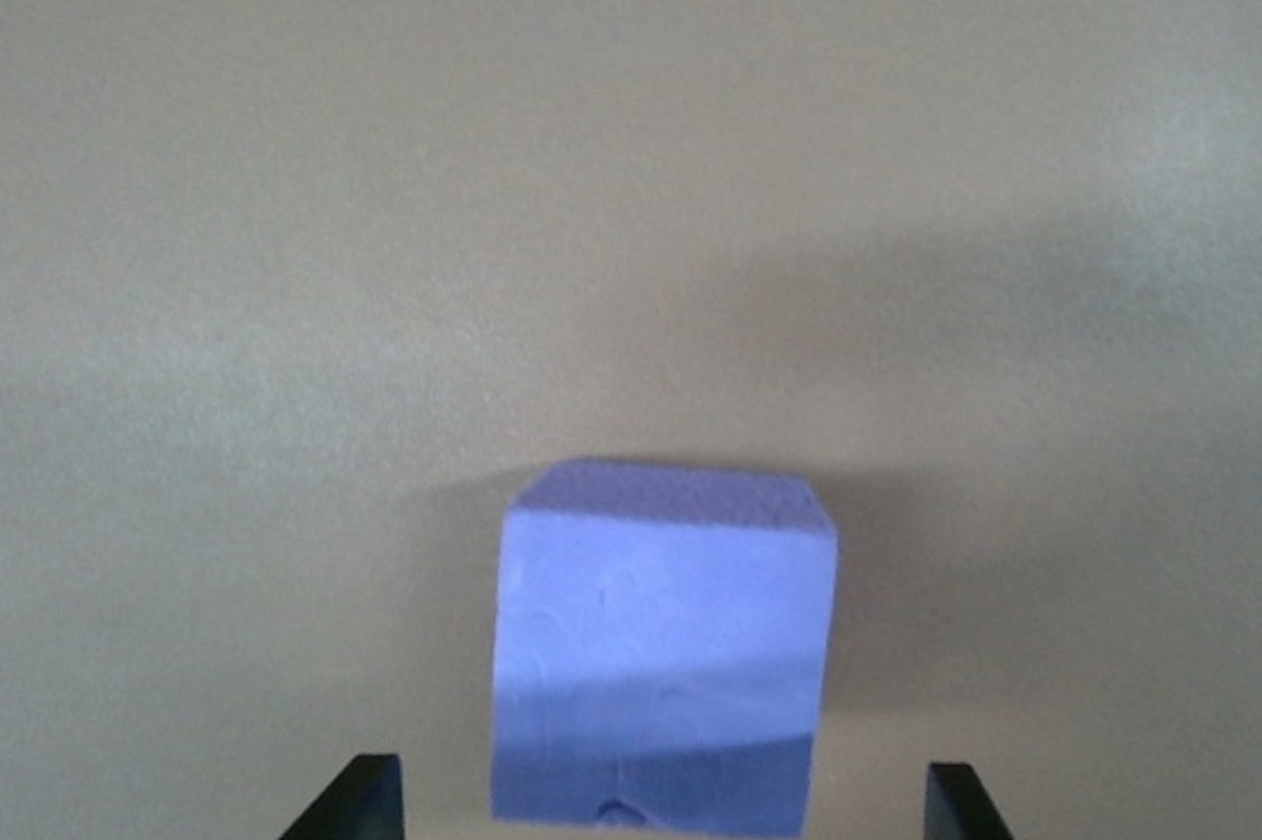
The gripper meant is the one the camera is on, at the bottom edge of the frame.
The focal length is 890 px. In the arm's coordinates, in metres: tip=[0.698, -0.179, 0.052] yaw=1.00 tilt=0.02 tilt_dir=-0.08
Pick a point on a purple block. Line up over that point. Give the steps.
Purple block: pixel (664, 593)
Spot straight below the gripper: (664, 807)
Error right in the image ≈ 0.002 m
Error up in the image ≈ 0.040 m
Image right, in the arm's axes = (cos(yaw), sin(yaw)) = (cos(1.00), sin(1.00)) = (0.540, 0.841)
Image up, in the arm's axes = (-sin(yaw), cos(yaw)) = (-0.841, 0.540)
Move = error right * image right + error up * image up = 0.002 * (0.540, 0.841) + 0.040 * (-0.841, 0.540) = (-0.033, 0.023) m
Goal = tip + move = (0.698, -0.179) + (-0.033, 0.023) = (0.665, -0.156) m
Length of the move = sqrt((-0.033)^2 + 0.023^2) = 0.040 m
Lined up before moving (within 0.02 m)? 0.040 >= 0.02, so no
